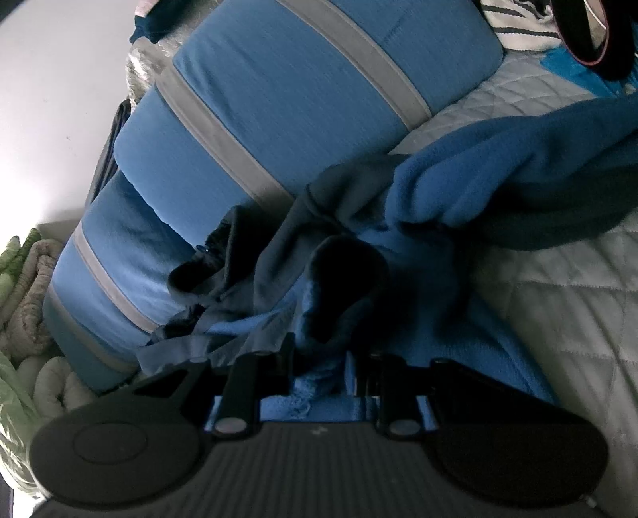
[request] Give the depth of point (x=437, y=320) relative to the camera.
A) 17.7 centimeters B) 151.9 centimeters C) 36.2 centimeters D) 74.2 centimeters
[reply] A
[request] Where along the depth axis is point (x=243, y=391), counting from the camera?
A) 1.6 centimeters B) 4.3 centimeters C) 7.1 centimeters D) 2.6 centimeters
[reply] C
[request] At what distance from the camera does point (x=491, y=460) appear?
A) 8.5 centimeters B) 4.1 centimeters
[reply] B
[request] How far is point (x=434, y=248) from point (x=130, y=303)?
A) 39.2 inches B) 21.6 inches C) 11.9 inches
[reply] B
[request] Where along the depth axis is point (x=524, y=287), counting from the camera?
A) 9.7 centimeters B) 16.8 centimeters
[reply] B
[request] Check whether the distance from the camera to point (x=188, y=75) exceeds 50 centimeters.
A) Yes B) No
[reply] B
